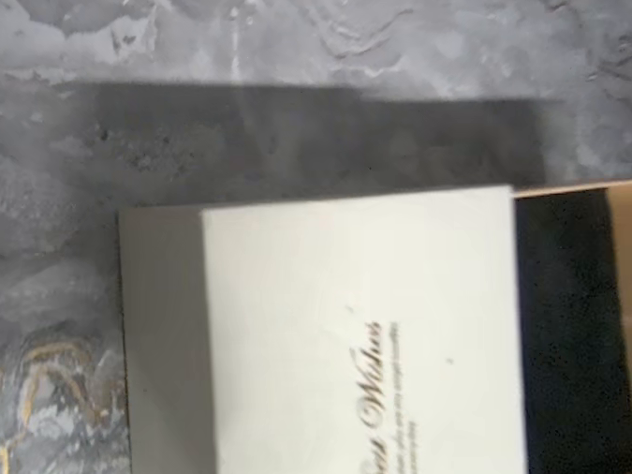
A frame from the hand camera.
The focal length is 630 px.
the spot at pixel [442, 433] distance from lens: 16.3 cm
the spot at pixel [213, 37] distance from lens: 16.0 cm
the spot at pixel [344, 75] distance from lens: 19.1 cm
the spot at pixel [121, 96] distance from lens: 14.2 cm
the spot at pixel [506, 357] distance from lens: 17.8 cm
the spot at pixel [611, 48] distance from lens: 28.3 cm
